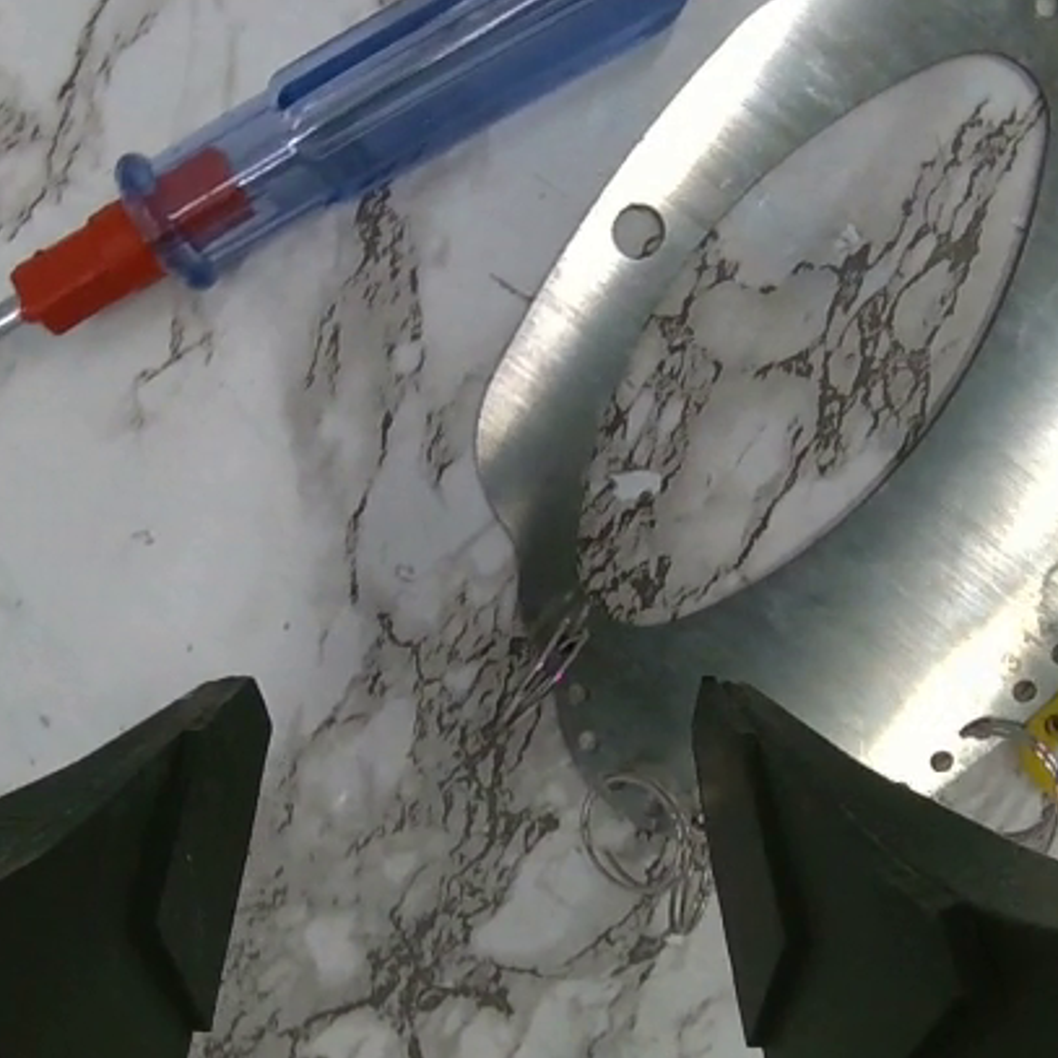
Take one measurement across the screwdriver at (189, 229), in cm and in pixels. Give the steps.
True size ≈ 2.2 cm
Edges: (150, 158), (217, 278)
Size in the image = √((217 − 150)² + (278 − 158)²) = 137 px
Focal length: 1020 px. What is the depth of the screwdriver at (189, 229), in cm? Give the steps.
Distance from the camera = focal length × true size / size in the image = 1020 × 2.2 / 137 = 16.4 cm
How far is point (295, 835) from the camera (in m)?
0.204
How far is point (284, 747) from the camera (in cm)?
20.0
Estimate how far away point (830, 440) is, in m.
0.182
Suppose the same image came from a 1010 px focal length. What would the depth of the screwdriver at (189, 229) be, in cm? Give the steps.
Distance from the camera = focal length × true size / size in the image = 1010 × 2.2 / 137 = 16.2 cm
